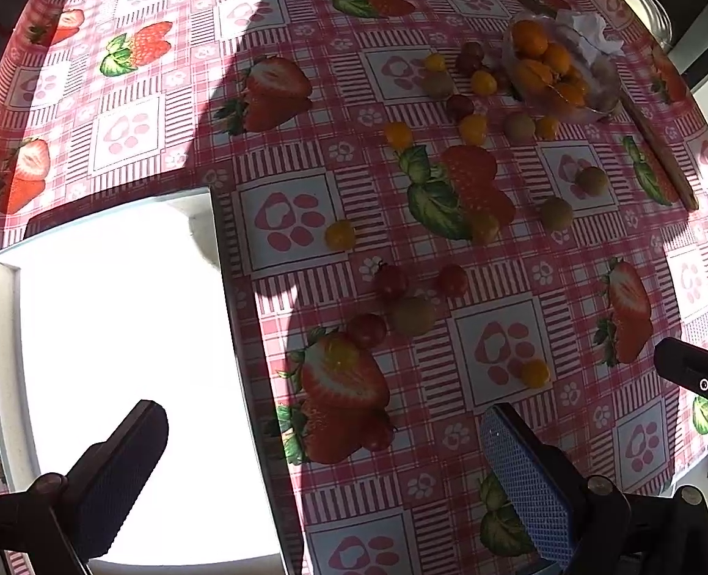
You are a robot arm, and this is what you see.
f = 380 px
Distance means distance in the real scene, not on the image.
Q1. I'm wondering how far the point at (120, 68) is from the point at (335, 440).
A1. Somewhere around 395 millimeters.

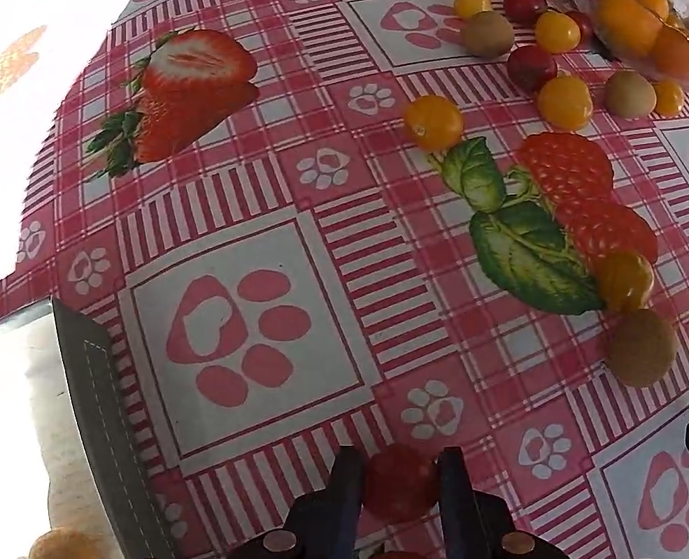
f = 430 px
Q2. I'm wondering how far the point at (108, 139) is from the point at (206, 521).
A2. Somewhere around 160 millimeters.

